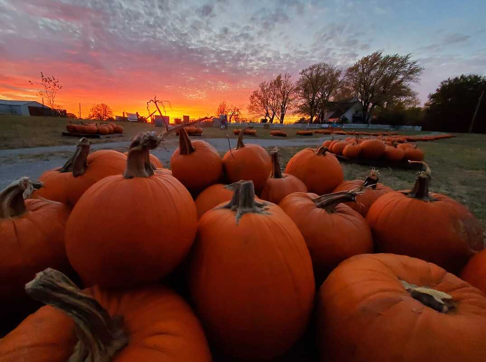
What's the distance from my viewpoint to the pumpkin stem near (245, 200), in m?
Its depth is about 0.621 meters.
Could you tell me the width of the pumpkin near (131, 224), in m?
Somewhere near 0.335 meters.
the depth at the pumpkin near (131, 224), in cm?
I'd estimate 56.4 centimeters.
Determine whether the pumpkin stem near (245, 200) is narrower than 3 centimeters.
No
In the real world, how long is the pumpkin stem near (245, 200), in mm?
104 millimeters end to end.
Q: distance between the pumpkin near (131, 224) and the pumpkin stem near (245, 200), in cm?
About 24.2 centimeters.
